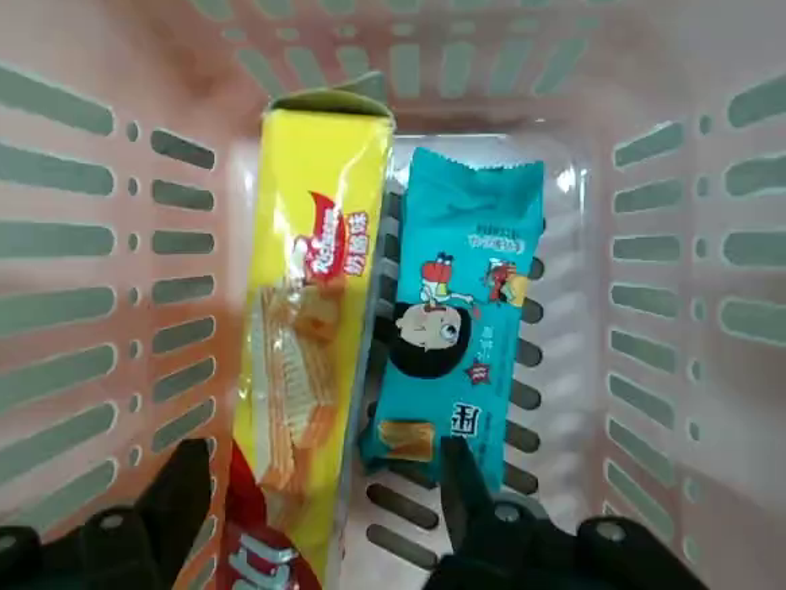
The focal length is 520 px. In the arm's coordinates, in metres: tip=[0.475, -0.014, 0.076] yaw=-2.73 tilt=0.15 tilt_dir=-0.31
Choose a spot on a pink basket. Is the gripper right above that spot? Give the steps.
Pink basket: at (86, 103)
Where the gripper would land: (327, 451)
Offset right in the image ≈ -0.058 m
Offset up in the image ≈ 0.099 m
Image right, in the arm's axes = (cos(yaw), sin(yaw)) = (cos(-2.73), sin(-2.73)) = (-0.916, -0.400)
Image up, in the arm's axes = (-sin(yaw), cos(yaw)) = (0.400, -0.916)
Move = offset right * image right + offset up * image up = -0.058 * (-0.916, -0.400) + 0.099 * (0.400, -0.916) = (0.093, -0.067) m
New position = tip + move = (0.475, -0.014) + (0.093, -0.067) = (0.568, -0.081) m
Distance to move = sqrt(0.093^2 + (-0.067)^2) = 0.115 m
Lined up (within 0.02 m)? 0.115 >= 0.02, so no
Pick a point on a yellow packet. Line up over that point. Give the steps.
Yellow packet: at (308, 347)
Where the gripper would land: (327, 451)
Offset right in the image ≈ 0.000 m
Offset up in the image ≈ 0.036 m
Image right, in the arm's axes = (cos(yaw), sin(yaw)) = (cos(-2.73), sin(-2.73)) = (-0.916, -0.400)
Image up, in the arm's axes = (-sin(yaw), cos(yaw)) = (0.400, -0.916)
Move = offset right * image right + offset up * image up = 0.000 * (-0.916, -0.400) + 0.036 * (0.400, -0.916) = (0.014, -0.033) m
New position = tip + move = (0.475, -0.014) + (0.014, -0.033) = (0.489, -0.047) m
Distance to move = sqrt(0.014^2 + (-0.033)^2) = 0.036 m
Lined up before moving (within 0.02 m)? 0.036 >= 0.02, so no
